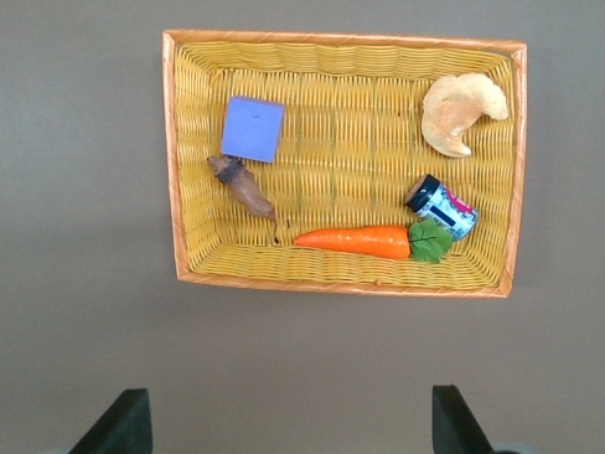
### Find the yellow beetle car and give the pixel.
not in view

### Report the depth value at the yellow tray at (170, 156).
53.5 cm

